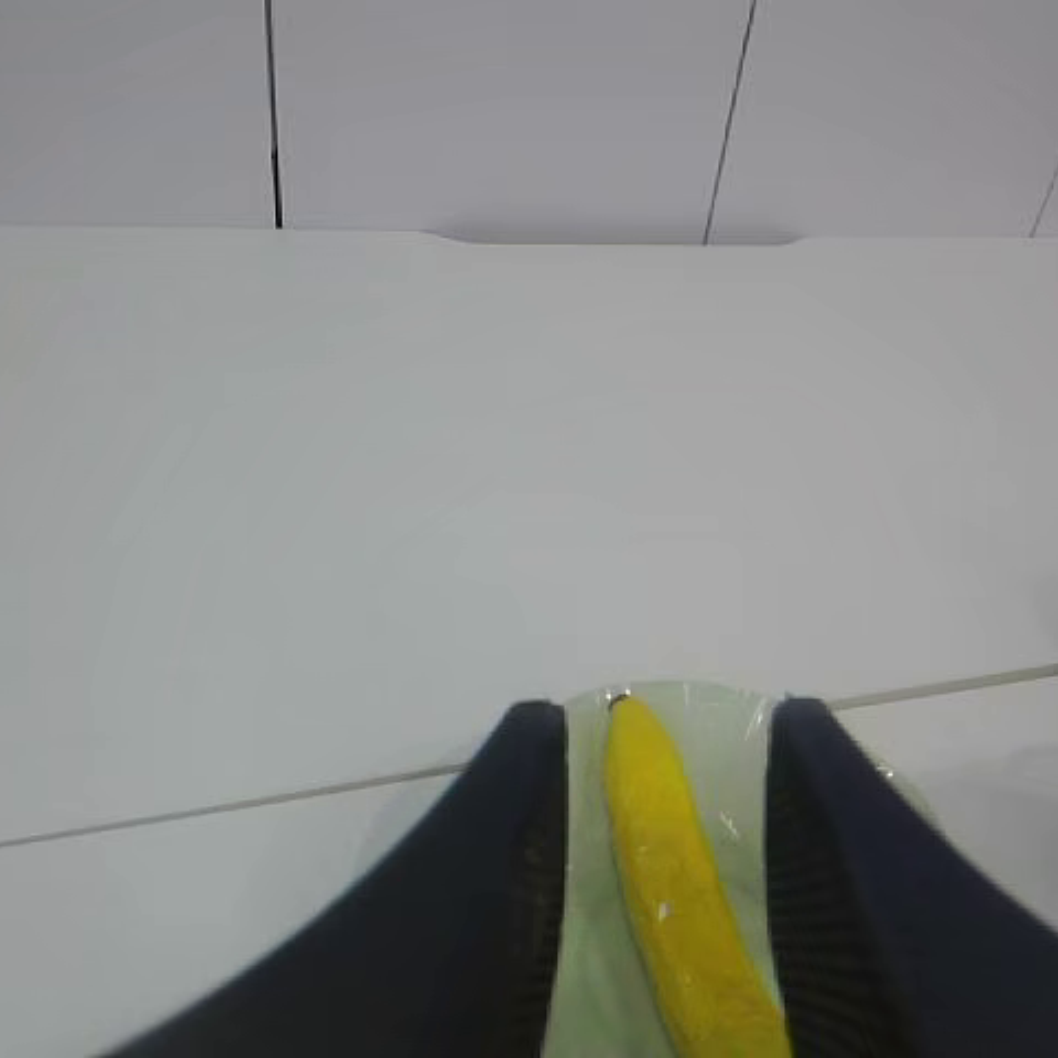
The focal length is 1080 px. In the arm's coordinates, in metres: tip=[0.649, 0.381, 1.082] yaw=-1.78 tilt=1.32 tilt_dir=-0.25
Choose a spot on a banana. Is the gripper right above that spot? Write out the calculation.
Banana: at (682, 904)
Going straight down, the gripper lands: below the image
Error right in the image ≈ 0.058 m
Error up in the image ≈ 0.175 m
Image right, in the arm's axes = (cos(yaw), sin(yaw)) = (cos(-1.78), sin(-1.78)) = (-0.208, -0.978)
Image up, in the arm's axes = (-sin(yaw), cos(yaw)) = (0.978, -0.208)
Move = error right · image right + error up · image up = 0.058 · (-0.208, -0.978) + 0.175 · (0.978, -0.208) = (0.159, -0.093) m
Target = tip + move = (0.649, 0.381) + (0.159, -0.093) = (0.808, 0.288) m
Length of the move = √(0.159² + (-0.093)²) = 0.184 m
Lined up (within 0.02 m)? 0.184 ≥ 0.02, so no
